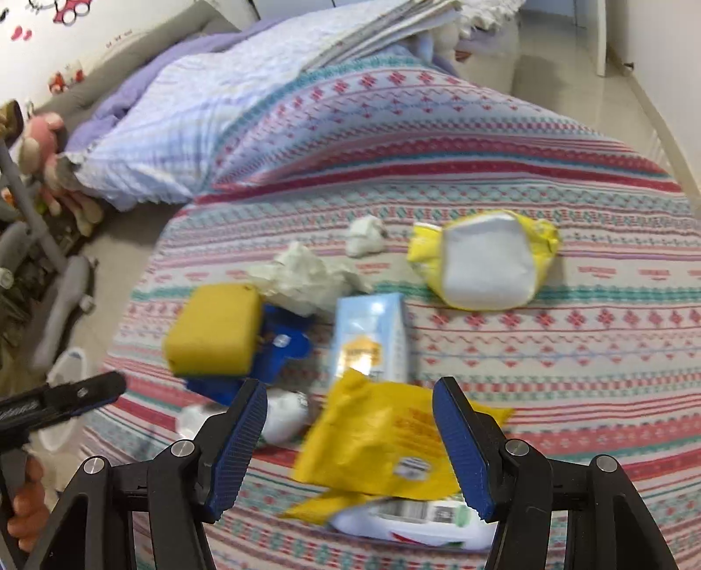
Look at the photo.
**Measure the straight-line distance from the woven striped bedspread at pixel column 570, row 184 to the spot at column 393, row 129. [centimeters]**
20.6 centimeters

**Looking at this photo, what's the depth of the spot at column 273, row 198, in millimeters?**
402 millimeters

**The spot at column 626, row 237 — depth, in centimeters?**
23.8 centimeters

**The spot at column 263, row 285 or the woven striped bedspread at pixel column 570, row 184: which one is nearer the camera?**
the spot at column 263, row 285

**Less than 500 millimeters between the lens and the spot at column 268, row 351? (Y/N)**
Y

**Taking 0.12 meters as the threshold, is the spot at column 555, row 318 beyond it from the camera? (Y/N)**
Y

